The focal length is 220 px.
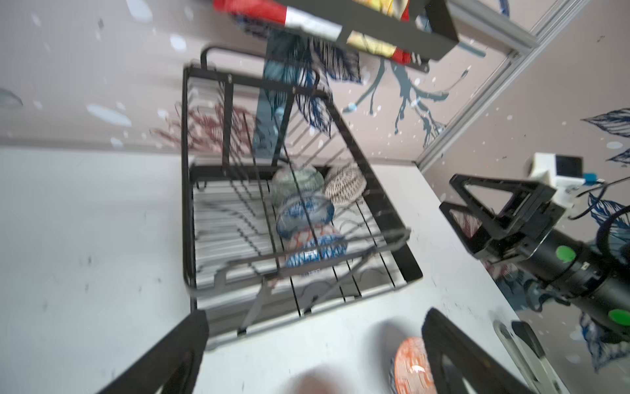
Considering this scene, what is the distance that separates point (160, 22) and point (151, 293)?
0.400m

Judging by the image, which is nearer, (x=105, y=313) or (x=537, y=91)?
(x=105, y=313)

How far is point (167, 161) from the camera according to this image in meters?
0.475

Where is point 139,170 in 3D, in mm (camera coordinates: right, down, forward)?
(-348, -40, 440)

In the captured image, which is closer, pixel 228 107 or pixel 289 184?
pixel 228 107

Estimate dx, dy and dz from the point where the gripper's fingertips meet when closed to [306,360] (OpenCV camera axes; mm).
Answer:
(-11, 198, 257)

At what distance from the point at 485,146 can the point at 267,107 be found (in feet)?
2.190

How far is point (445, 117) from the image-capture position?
2.419 feet

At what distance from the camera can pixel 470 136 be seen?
2.387 feet

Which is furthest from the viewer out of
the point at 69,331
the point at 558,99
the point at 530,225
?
the point at 558,99

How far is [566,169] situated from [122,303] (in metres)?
0.597

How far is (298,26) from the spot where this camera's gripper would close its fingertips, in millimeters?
307

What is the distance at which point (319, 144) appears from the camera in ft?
2.184

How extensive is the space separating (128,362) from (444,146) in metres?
0.951

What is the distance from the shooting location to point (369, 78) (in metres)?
0.558

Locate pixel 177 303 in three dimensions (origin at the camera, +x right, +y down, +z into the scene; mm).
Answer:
(-207, 159, 336)

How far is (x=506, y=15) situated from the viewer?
0.520 meters

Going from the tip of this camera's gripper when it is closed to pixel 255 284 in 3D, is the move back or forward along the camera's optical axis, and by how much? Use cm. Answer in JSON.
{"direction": "forward", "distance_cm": 6.6}

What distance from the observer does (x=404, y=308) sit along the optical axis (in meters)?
0.466

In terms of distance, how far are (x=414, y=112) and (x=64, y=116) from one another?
0.829 metres

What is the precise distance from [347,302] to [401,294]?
0.465 feet

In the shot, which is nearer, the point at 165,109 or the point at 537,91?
the point at 165,109

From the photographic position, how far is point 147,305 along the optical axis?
0.322 metres

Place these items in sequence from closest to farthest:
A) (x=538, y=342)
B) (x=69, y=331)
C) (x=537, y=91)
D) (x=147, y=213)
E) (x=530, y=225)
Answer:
(x=530, y=225) < (x=69, y=331) < (x=147, y=213) < (x=538, y=342) < (x=537, y=91)

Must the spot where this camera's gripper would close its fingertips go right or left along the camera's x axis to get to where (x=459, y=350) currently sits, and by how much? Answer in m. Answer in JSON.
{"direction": "right", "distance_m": 0.047}

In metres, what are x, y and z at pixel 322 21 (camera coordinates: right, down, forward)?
(0.011, -0.201, 0.280)

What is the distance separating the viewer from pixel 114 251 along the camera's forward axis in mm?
347
